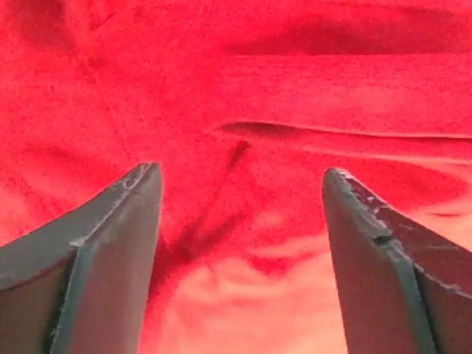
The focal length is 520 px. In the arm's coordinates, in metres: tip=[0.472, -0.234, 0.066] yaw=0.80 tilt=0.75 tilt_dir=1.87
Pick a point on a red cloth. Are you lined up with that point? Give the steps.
Red cloth: at (436, 20)
Going straight down, the gripper lands at: (191, 138)
Offset right in the image ≈ 0.107 m
Offset up in the image ≈ 0.042 m
Image right, in the arm's axes = (cos(yaw), sin(yaw)) = (cos(0.80), sin(0.80)) = (0.697, 0.717)
Image up, in the arm's axes = (-sin(yaw), cos(yaw)) = (-0.717, 0.697)
Move = offset right × image right + offset up × image up = 0.107 × (0.697, 0.717) + 0.042 × (-0.717, 0.697) = (0.044, 0.106) m
Target = tip + move = (0.472, -0.234) + (0.044, 0.106) = (0.516, -0.128) m
Distance to move = √(0.044² + 0.106²) = 0.115 m
Lined up (within 0.02 m)? 0.115 ≥ 0.02, so no
